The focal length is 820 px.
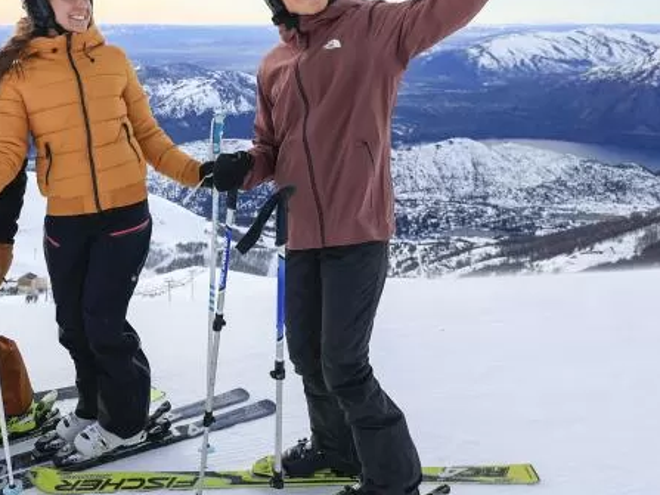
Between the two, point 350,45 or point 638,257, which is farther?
point 638,257

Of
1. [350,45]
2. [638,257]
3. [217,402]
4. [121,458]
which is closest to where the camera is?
[350,45]

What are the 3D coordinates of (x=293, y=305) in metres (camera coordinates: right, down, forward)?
(-0.19, 0.29, 4.14)

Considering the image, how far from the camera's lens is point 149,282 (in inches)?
2026

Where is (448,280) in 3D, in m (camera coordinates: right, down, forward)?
(1.58, 0.43, 11.56)

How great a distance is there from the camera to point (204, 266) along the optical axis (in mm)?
67811

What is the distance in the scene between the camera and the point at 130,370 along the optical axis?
14.9ft

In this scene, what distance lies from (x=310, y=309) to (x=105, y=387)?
133 centimetres

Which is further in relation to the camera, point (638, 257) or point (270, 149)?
point (638, 257)

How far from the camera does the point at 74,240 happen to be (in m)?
4.20

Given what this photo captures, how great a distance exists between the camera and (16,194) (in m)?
4.59

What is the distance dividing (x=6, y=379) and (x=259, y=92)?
231 cm

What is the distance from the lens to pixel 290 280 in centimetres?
409

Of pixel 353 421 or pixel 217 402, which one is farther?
pixel 217 402

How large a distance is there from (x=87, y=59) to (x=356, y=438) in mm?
2308

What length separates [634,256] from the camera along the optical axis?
75.5 m

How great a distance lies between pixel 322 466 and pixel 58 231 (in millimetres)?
1896

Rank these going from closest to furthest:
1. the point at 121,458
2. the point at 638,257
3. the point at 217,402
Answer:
the point at 121,458
the point at 217,402
the point at 638,257

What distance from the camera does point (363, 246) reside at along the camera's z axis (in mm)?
3865

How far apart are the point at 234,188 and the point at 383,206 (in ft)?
2.44

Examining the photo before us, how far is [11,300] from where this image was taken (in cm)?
949

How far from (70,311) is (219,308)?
86 centimetres

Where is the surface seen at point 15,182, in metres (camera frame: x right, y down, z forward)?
(-1.75, -0.36, 4.41)
